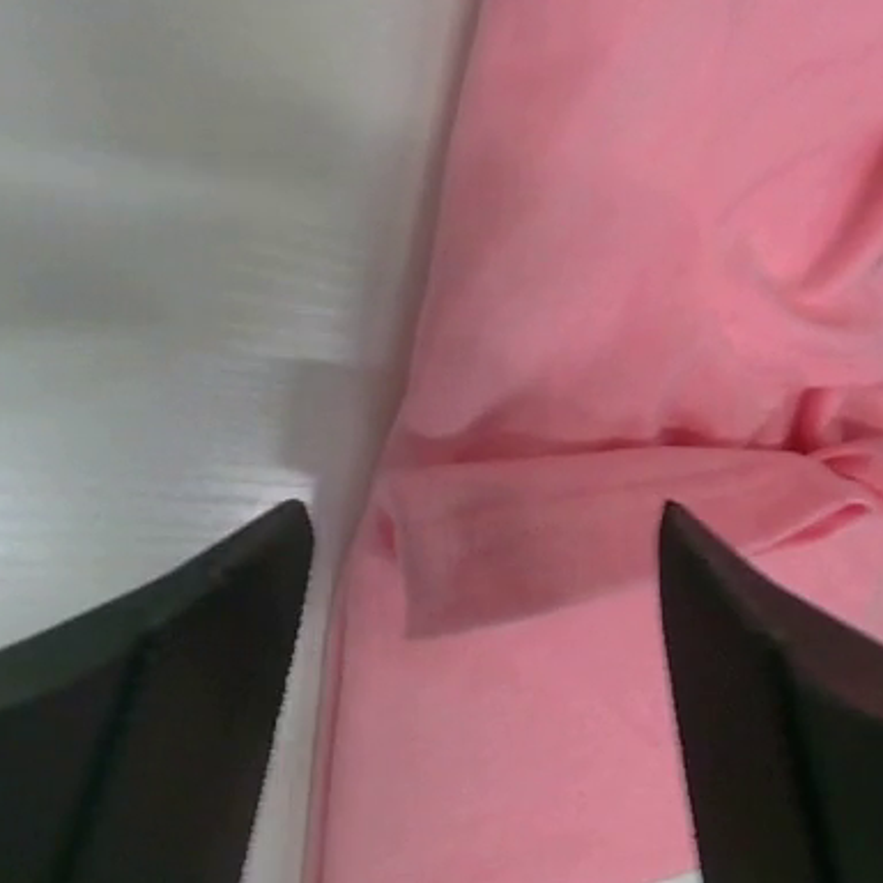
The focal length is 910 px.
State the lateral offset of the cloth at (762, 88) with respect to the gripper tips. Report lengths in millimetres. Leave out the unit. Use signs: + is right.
62

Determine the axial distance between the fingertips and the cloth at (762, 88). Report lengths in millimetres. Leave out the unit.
110

